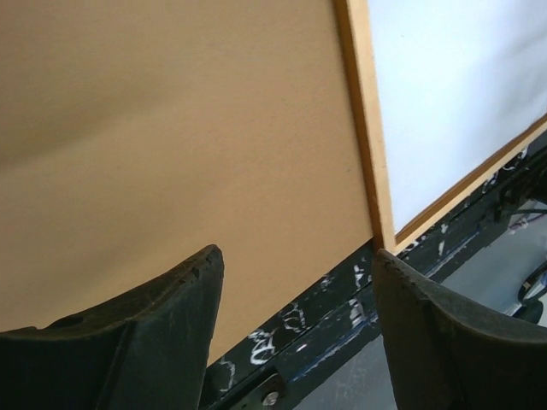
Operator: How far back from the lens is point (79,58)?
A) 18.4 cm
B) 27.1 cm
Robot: A
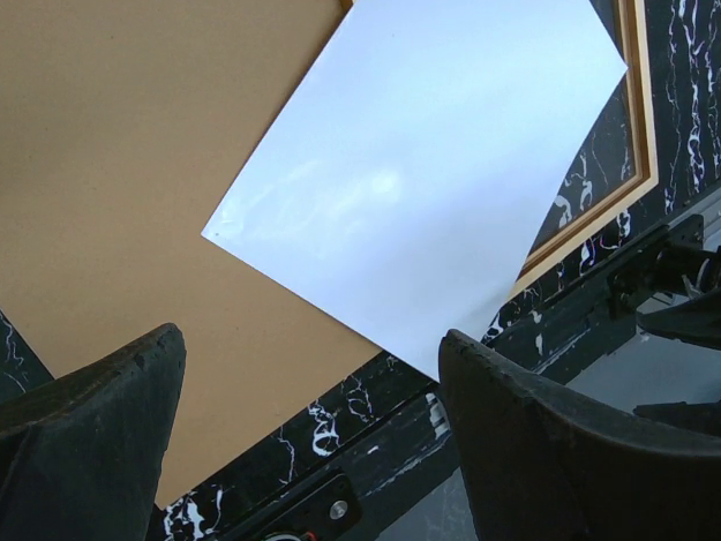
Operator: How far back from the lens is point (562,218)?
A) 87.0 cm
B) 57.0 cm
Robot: B
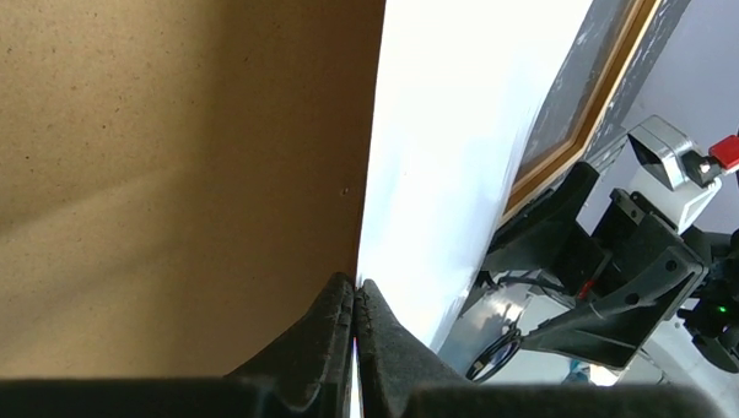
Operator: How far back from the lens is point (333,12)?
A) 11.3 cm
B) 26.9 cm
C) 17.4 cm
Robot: C
